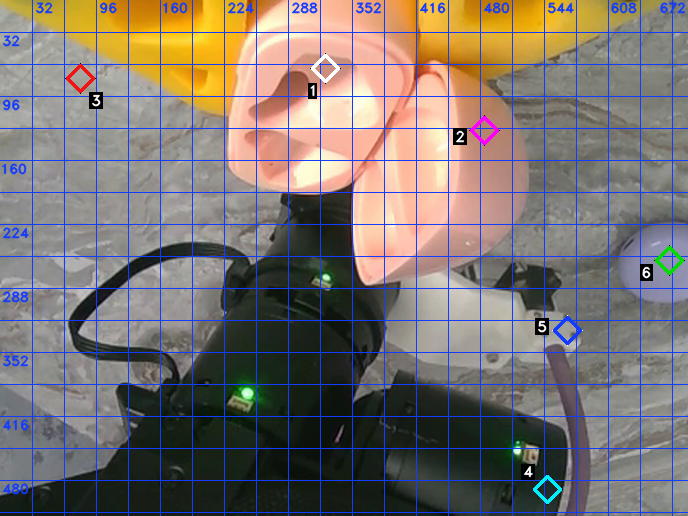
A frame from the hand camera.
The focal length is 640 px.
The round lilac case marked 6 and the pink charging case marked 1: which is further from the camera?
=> The round lilac case.
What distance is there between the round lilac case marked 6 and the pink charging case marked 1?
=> 30.9 centimeters.
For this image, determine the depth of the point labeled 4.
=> 18.3 centimeters.
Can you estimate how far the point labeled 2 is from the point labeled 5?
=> 20.6 centimeters.
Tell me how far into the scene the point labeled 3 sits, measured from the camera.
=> 36.5 centimeters.
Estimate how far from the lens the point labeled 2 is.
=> 7.1 centimeters.
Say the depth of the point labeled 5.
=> 25.8 centimeters.
